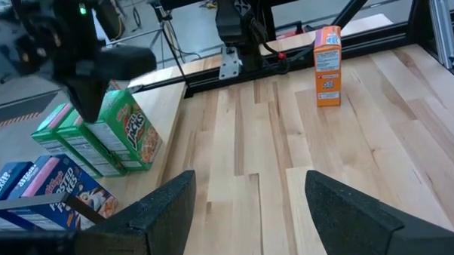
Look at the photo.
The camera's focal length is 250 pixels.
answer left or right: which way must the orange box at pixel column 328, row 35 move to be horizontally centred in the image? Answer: left
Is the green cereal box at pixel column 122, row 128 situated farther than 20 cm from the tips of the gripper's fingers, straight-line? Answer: Yes
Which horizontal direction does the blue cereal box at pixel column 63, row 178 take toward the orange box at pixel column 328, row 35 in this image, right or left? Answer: right
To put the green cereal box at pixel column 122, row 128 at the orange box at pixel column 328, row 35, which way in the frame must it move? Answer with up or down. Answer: up
